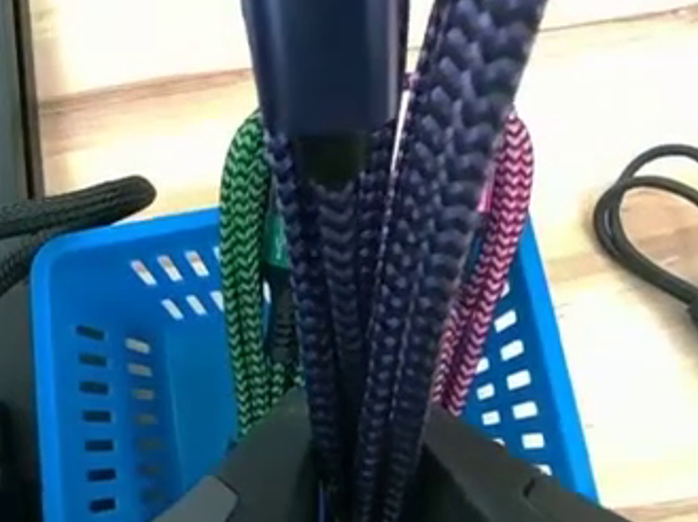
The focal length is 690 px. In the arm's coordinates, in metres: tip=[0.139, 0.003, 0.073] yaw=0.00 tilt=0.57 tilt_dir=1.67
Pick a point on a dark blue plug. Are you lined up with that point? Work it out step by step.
Dark blue plug: pixel (310, 43)
Where the gripper would land: (357, 423)
Error right in the image ≈ -0.005 m
Error up in the image ≈ 0.028 m
Image right, in the arm's axes = (cos(yaw), sin(yaw)) = (cos(0.00), sin(0.00)) = (1.000, 0.000)
Image up, in the arm's axes = (-sin(yaw), cos(yaw)) = (0.000, 1.000)
Move = error right × image right + error up × image up = -0.005 × (1.000, 0.000) + 0.028 × (0.000, 1.000) = (-0.005, 0.028) m
Target = tip + move = (0.139, 0.003) + (-0.005, 0.028) = (0.134, 0.031) m
Length of the move = √((-0.005)² + 0.028²) = 0.028 m
Lined up (within 0.02 m)? 0.028 ≥ 0.02, so no
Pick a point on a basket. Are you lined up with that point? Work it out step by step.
Basket: pixel (121, 383)
Where the gripper would land: (357, 423)
Error right in the image ≈ -0.064 m
Error up in the image ≈ 0.015 m
Image right, in the arm's axes = (cos(yaw), sin(yaw)) = (cos(0.00), sin(0.00)) = (1.000, 0.000)
Image up, in the arm's axes = (-sin(yaw), cos(yaw)) = (0.000, 1.000)
Move = error right × image right + error up × image up = -0.064 × (1.000, 0.000) + 0.015 × (0.000, 1.000) = (-0.064, 0.015) m
Target = tip + move = (0.139, 0.003) + (-0.064, 0.015) = (0.075, 0.018) m
Length of the move = √((-0.064)² + 0.015²) = 0.066 m
Lined up (within 0.02 m)? 0.066 ≥ 0.02, so no
